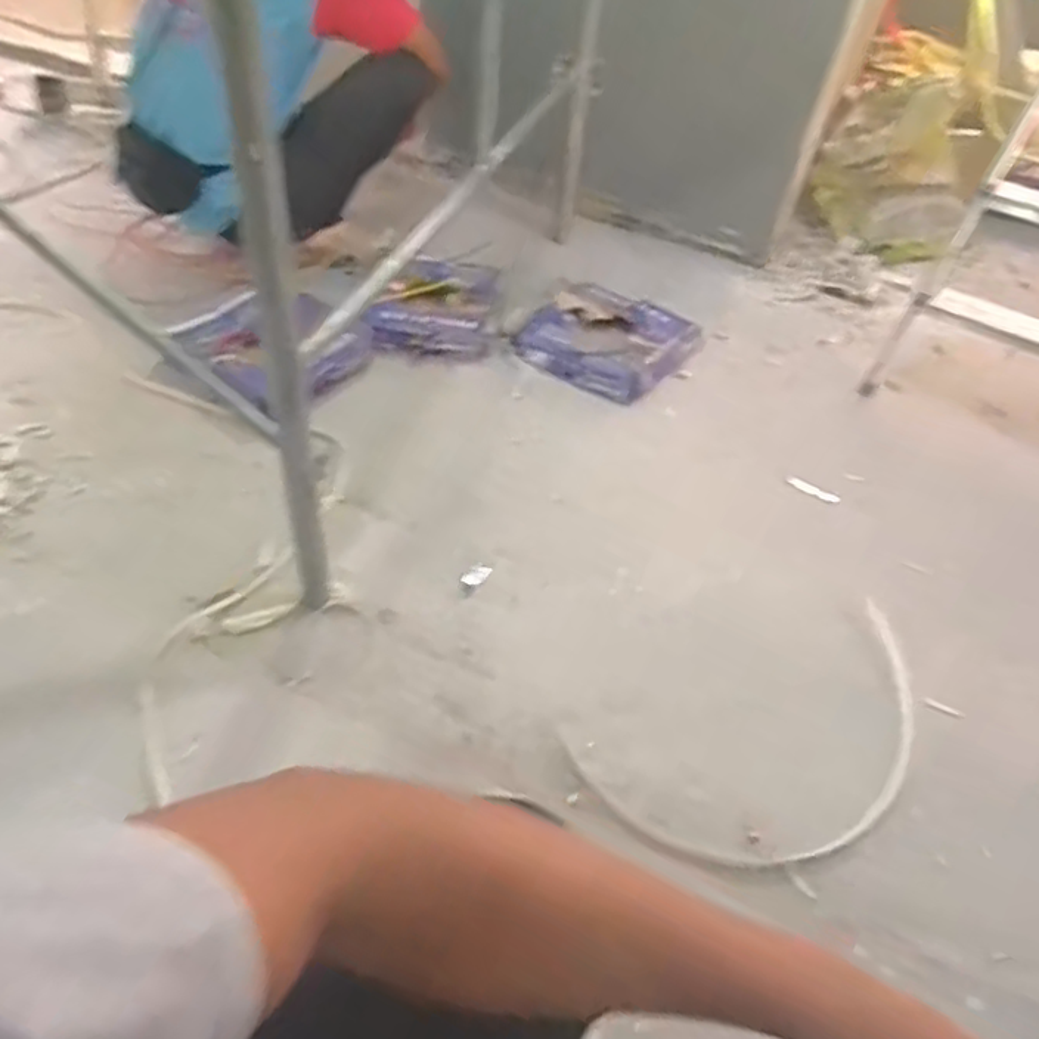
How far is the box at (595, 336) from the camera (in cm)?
162.7
